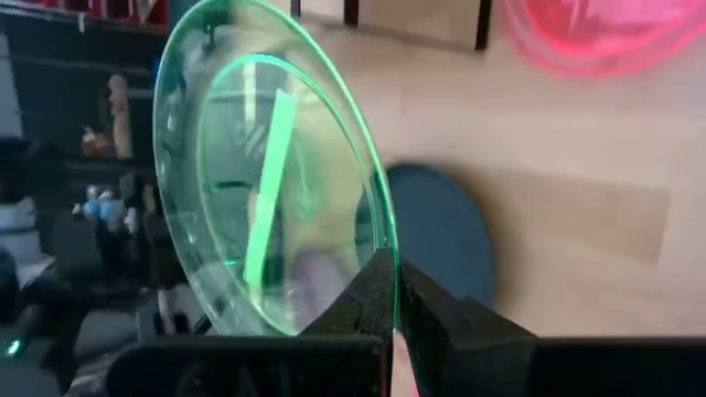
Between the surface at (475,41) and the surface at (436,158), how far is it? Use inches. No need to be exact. 4 inches
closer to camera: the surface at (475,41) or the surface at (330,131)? The surface at (330,131)
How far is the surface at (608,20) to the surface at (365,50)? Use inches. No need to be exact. 10 inches
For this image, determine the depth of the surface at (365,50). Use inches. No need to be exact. 17 inches
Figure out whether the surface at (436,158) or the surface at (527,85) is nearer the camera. The surface at (527,85)
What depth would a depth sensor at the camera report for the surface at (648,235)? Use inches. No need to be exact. 9 inches
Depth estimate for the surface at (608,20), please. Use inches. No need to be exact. 9 inches
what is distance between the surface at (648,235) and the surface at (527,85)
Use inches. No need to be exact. 5 inches
